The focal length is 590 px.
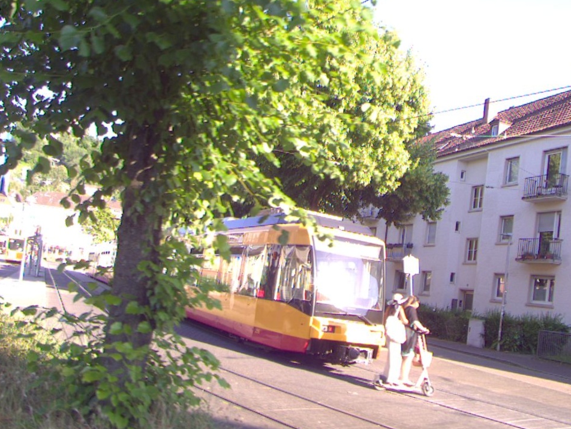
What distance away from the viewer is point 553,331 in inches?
833

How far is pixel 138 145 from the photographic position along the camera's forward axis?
16.1 ft

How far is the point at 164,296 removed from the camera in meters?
4.69

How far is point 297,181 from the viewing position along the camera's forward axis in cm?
2334

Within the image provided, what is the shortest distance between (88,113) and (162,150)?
86 cm

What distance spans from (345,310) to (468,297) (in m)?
22.6

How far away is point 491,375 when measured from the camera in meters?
14.5

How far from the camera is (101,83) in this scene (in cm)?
420

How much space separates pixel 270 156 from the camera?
5347 millimetres

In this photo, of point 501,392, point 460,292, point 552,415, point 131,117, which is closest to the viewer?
point 131,117

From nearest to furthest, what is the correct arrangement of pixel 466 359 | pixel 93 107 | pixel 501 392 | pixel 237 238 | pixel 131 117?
pixel 93 107 → pixel 131 117 → pixel 501 392 → pixel 237 238 → pixel 466 359

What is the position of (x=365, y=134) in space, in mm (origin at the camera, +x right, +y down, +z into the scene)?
(723, -687, 5395)

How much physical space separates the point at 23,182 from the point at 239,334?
36.0 ft

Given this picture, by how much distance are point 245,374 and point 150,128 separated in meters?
7.18

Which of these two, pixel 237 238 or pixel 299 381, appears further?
pixel 237 238

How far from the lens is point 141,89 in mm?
4178

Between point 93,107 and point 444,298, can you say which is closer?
point 93,107

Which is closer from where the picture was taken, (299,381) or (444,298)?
(299,381)

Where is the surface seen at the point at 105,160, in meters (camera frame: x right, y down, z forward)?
(-1.54, -0.44, 5.25)

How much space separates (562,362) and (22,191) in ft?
68.1

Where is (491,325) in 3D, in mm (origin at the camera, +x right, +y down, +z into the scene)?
(8626, 4429, 24055)

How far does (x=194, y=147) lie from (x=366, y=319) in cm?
836

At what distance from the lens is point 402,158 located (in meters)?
19.6
